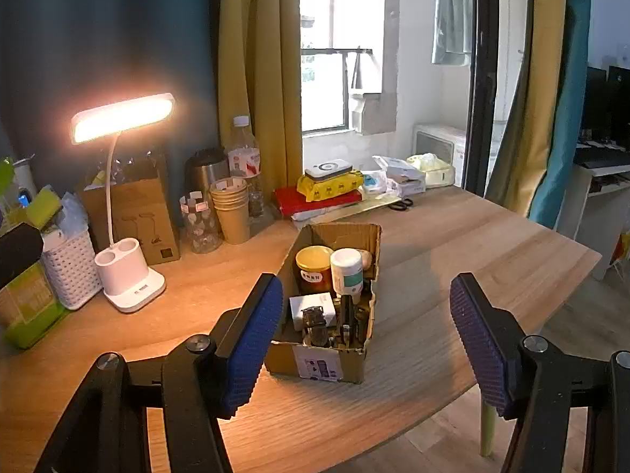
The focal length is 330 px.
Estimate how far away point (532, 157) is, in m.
1.167
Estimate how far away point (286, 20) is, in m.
0.598
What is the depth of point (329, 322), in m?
0.402
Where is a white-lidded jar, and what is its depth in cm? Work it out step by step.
Location: (345, 262)
Edges: (345, 248), (348, 294)
Span in the image = sqrt((348 - 345)^2 + (294 - 248)^2) = 46 px
Actual span ≈ 6.4 cm
Depth = focal length * actual span / span in the image = 330 * 6.4 / 46 = 45.9 cm
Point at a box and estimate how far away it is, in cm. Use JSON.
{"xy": [294, 359], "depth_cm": 31.5}
